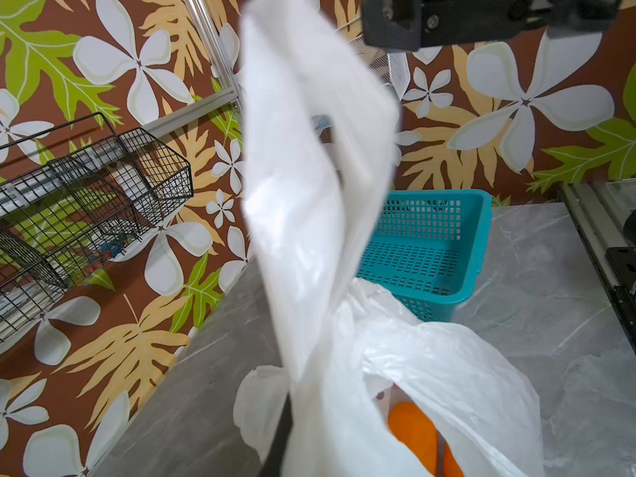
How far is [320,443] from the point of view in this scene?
6.5 cm

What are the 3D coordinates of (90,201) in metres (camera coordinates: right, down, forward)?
(-0.400, -0.060, 0.450)

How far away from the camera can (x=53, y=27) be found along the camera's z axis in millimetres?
410

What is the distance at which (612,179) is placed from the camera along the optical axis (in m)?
0.557

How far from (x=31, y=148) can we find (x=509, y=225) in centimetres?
84.6

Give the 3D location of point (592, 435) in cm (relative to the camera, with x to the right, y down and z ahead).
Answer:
(28.7, 19.3, 29.5)

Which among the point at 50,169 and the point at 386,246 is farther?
the point at 386,246

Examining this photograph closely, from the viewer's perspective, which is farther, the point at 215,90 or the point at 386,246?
the point at 215,90

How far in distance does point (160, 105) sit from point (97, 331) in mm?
443

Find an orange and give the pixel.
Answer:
(413, 429)

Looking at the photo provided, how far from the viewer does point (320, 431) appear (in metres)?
0.068

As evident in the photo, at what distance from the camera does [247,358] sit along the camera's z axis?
502 millimetres

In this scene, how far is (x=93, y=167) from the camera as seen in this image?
433 mm

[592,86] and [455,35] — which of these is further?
[592,86]

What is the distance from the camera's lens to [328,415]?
0.228 ft

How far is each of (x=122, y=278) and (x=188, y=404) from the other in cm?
25.3

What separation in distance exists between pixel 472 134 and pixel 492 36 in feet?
1.712

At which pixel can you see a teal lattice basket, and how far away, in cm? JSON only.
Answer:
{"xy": [421, 249], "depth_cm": 57.9}

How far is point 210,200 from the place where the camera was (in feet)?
2.243
